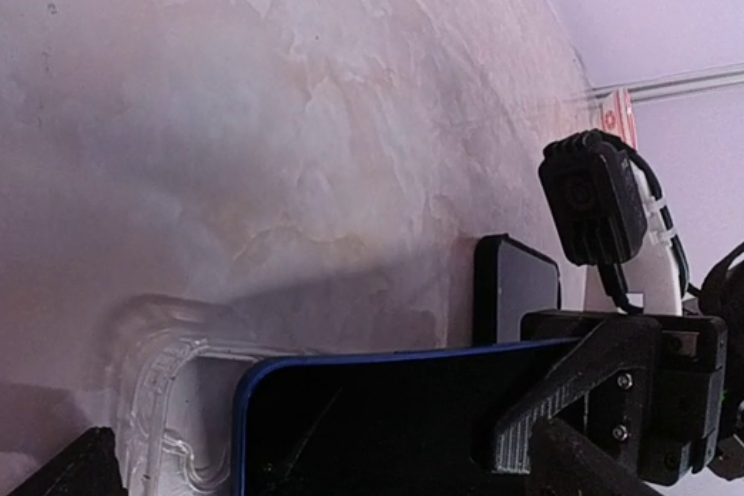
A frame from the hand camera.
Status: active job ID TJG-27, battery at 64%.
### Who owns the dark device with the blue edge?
I can't tell from the photo who owns it.

### What's the remaining forward stroke to the spot near (153, 385)?
17 mm.

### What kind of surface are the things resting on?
A pale, marble-patterned surface

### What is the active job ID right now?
The active job ID is TJG-27.

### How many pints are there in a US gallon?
Eight pints

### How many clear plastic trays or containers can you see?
I can see one clear plastic container.

